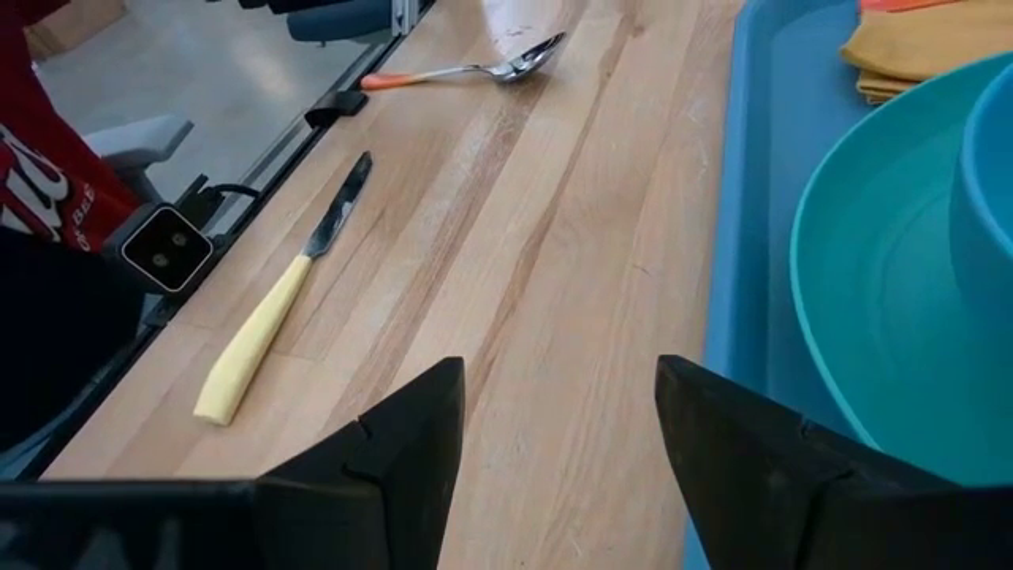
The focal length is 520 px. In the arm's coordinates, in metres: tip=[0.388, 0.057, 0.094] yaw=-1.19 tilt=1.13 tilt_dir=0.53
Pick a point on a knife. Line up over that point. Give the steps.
Knife: pixel (279, 309)
Spot straight below the gripper: (620, 525)
Error right in the picture ≈ -0.175 m
Error up in the picture ≈ 0.128 m
Picture right, in the arm's axes = (cos(yaw), sin(yaw)) = (cos(-1.19), sin(-1.19)) = (0.372, -0.928)
Picture up, in the arm's axes = (-sin(yaw), cos(yaw)) = (0.928, 0.372)
Move = error right × picture right + error up × picture up = -0.175 × (0.372, -0.928) + 0.128 × (0.928, 0.372) = (0.054, 0.210) m
Goal = tip + move = (0.388, 0.057) + (0.054, 0.210) = (0.442, 0.267) m
Length of the move = √(0.054² + 0.210²) = 0.217 m
Lined up to begin with (within 0.02 m)? 0.217 ≥ 0.02, so no
